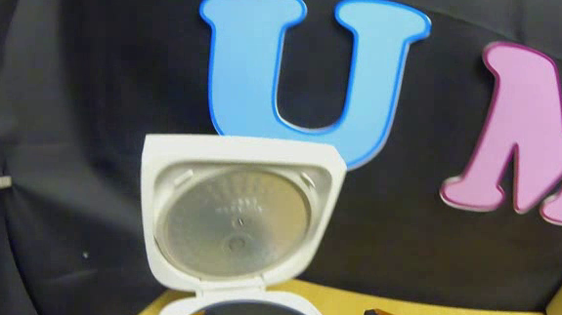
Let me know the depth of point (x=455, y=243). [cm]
49.1
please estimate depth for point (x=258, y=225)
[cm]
39.5
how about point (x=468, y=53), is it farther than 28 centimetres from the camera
yes
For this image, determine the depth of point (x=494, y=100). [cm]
37.7
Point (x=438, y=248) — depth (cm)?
50.6
